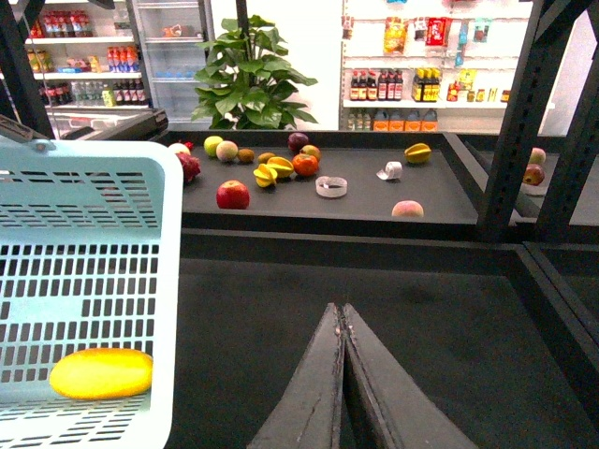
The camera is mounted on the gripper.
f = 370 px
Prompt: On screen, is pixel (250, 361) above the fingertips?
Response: No.

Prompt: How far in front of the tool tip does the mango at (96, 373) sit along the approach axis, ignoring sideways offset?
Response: 20.1 centimeters.

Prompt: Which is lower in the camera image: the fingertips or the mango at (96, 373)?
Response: The mango at (96, 373).

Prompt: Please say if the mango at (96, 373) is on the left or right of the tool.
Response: Left.

